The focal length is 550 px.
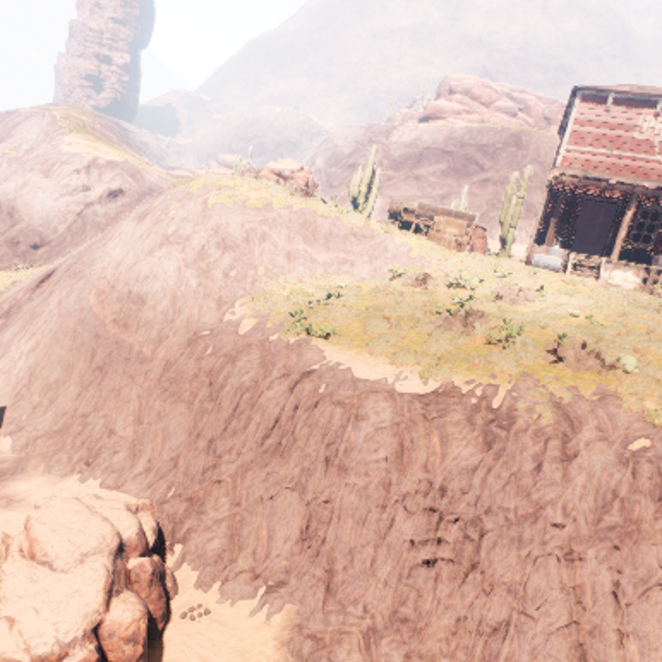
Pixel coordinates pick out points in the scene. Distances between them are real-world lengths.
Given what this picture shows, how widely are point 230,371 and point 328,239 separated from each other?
26.5ft

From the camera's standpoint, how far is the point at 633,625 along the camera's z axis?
847 cm

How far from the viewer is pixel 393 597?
9.80 m

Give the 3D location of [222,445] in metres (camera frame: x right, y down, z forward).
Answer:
(-2.58, 2.72, 12.58)

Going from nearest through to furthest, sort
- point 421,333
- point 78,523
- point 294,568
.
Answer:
point 78,523 < point 294,568 < point 421,333

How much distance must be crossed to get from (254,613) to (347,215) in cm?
1500

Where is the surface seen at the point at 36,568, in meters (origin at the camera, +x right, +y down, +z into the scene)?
(-4.53, 3.65, 7.76)

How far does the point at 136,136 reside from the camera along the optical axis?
244ft

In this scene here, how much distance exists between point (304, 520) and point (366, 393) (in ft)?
9.77

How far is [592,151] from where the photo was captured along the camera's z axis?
79.8 ft

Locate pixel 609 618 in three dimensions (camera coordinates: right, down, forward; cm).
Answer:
(453, 468, 859)

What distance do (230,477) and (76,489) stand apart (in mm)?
3236

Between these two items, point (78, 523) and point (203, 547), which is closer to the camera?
point (78, 523)

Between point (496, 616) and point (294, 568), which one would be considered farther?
point (294, 568)

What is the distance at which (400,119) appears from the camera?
74.1m

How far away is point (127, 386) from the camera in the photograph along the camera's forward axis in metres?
15.0

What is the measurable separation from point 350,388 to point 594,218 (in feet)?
82.2

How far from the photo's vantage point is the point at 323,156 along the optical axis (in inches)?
2789

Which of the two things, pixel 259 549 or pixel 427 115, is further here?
pixel 427 115

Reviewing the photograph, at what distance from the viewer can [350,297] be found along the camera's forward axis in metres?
17.1

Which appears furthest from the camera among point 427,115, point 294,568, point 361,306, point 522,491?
point 427,115

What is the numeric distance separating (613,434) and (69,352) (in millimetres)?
14748

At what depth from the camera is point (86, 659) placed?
681 centimetres
